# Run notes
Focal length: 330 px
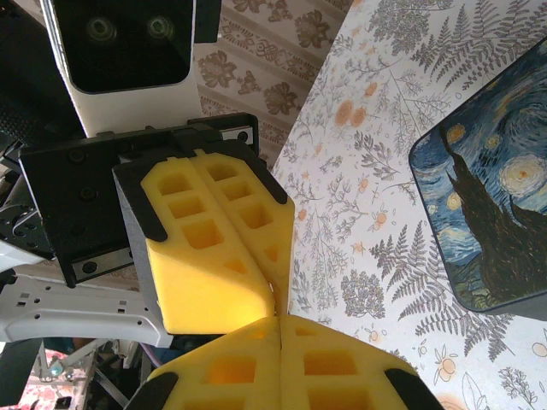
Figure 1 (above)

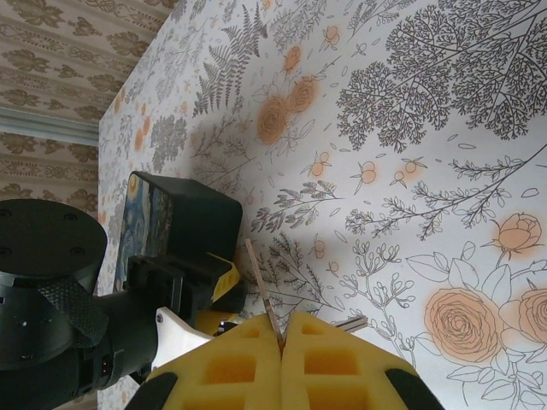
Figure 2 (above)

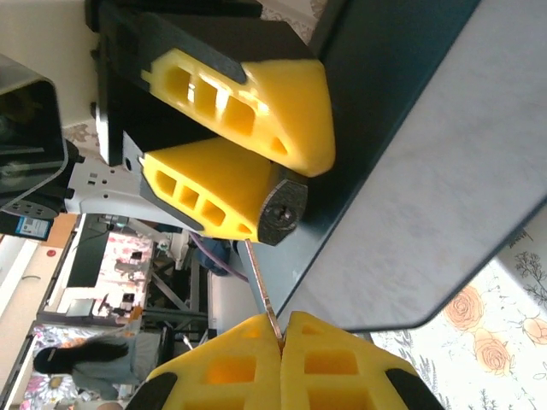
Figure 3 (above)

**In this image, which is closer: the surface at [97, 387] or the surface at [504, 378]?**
It's the surface at [504, 378].

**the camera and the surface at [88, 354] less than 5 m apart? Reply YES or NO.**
YES

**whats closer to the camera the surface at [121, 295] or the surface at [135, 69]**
I'd say the surface at [135, 69].

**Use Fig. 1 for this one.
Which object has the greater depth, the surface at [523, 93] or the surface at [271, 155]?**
Looks like the surface at [271, 155].

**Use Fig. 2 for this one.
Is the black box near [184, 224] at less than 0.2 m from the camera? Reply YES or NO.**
NO

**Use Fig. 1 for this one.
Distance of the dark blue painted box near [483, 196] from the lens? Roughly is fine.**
0.19 m, roughly.

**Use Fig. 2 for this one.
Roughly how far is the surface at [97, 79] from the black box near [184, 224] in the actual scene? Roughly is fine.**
The distance is about 0.56 m.

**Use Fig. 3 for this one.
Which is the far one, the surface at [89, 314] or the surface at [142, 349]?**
It's the surface at [89, 314].

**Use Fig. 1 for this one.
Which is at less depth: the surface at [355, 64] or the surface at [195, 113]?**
The surface at [195, 113] is nearer the lens.

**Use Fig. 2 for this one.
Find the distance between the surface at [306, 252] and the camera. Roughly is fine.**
The depth is 0.27 m.

